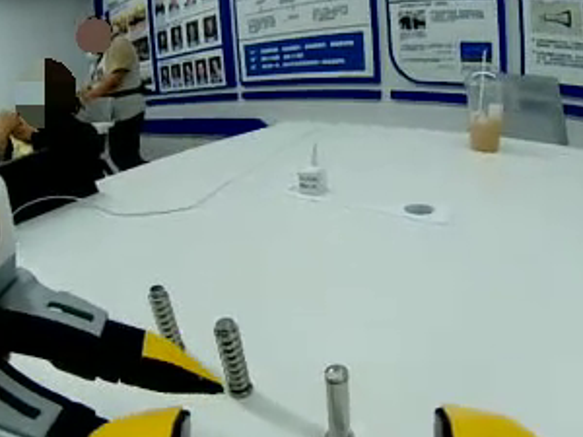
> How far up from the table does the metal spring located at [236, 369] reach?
About 2.3 inches.
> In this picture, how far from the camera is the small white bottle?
About 23.7 inches.
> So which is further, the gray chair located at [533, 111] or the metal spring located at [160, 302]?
The gray chair.
